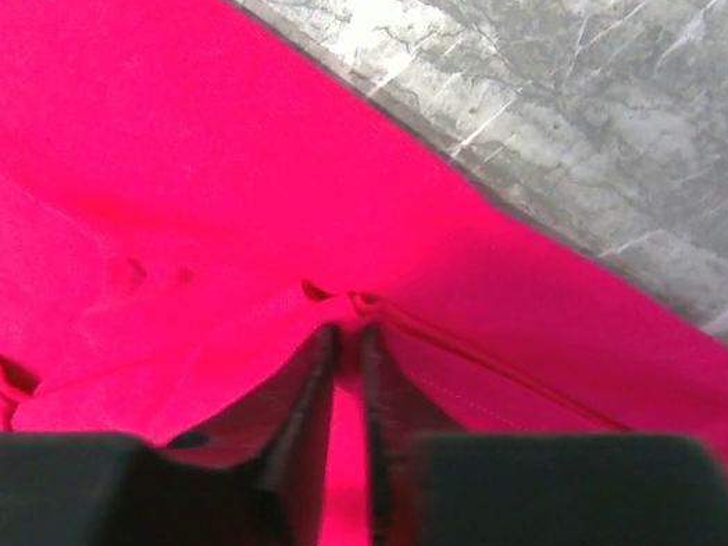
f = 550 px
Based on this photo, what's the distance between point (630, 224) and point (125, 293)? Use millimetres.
137 millimeters

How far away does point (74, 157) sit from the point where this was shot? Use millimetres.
139 millimeters

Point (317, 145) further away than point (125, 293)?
no

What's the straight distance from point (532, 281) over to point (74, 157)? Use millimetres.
120 millimeters

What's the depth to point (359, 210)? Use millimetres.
134 millimeters

